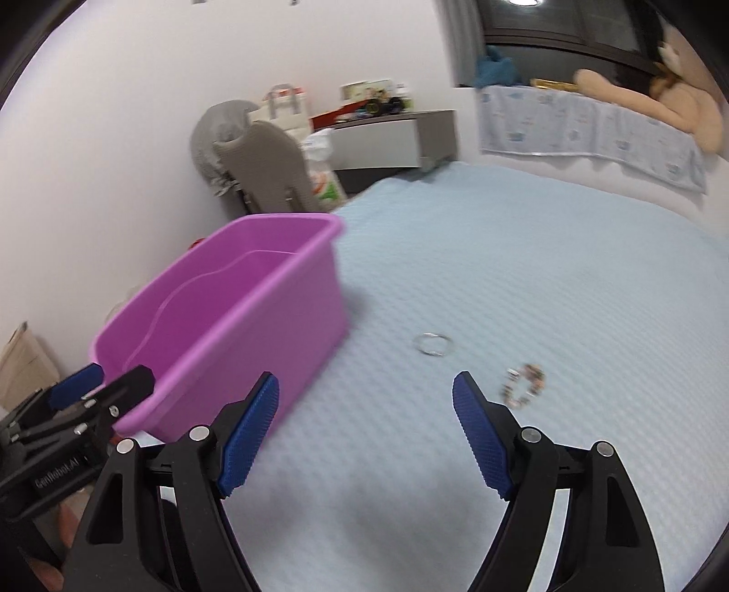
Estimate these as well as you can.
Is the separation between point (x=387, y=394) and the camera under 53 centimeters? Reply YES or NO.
YES
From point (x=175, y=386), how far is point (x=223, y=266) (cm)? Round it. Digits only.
31
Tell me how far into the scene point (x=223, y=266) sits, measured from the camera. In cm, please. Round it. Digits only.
45
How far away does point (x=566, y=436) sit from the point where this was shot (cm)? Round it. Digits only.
24
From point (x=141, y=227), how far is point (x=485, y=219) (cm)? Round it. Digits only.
139
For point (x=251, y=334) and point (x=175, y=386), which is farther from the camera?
point (x=251, y=334)
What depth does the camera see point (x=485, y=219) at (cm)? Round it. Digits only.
66
